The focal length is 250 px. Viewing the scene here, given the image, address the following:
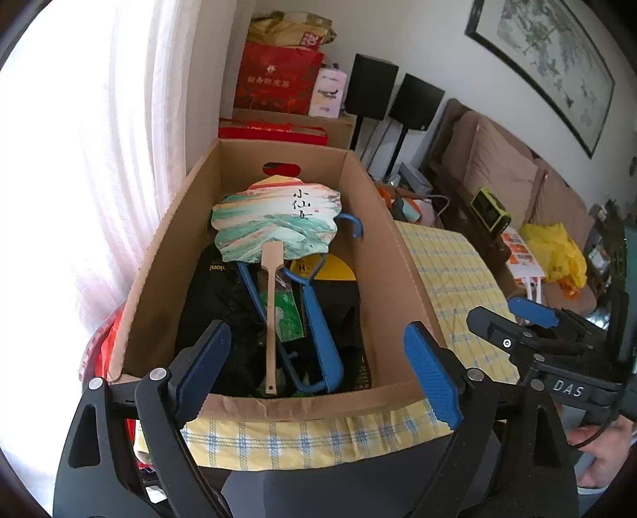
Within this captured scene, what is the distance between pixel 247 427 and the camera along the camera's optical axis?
0.603 feet

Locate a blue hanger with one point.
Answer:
(320, 318)

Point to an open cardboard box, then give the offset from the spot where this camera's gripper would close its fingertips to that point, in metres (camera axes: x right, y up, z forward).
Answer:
(391, 255), offset (0.077, 0.036, 0.113)

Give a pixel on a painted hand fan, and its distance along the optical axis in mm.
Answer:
(279, 229), 321 mm

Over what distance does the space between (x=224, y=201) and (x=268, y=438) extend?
13.21 inches

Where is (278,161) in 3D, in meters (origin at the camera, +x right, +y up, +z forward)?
(-0.065, 0.165, 0.397)

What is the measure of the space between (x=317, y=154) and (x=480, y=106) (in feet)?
3.80

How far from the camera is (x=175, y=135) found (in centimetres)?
27.2

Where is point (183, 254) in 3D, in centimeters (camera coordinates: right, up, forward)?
(-14.5, 0.3, 24.0)

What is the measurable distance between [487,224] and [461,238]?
24.8 cm

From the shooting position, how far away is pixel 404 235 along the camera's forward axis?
1.490 ft

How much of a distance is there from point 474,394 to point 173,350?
9.56 inches

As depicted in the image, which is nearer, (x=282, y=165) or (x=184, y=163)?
(x=184, y=163)

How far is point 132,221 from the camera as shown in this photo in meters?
0.32

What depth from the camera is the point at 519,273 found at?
2.047ft

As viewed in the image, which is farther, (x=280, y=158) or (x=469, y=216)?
(x=469, y=216)

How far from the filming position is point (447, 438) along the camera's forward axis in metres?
0.20

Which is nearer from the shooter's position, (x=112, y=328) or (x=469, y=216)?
(x=112, y=328)

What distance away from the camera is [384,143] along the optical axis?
1.07 meters

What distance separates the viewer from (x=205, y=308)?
0.25 meters
